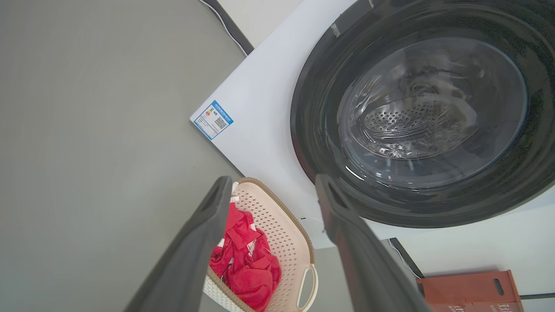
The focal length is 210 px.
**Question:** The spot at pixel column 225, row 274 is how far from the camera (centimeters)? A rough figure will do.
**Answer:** 43 cm

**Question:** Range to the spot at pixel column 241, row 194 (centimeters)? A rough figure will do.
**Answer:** 46 cm

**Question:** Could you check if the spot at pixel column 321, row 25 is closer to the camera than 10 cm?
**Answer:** No

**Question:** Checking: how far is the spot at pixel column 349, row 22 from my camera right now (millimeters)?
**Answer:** 242 mm

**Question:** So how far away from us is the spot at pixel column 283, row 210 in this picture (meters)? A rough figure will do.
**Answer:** 0.48 m

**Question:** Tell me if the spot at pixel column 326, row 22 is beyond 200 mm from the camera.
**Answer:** Yes

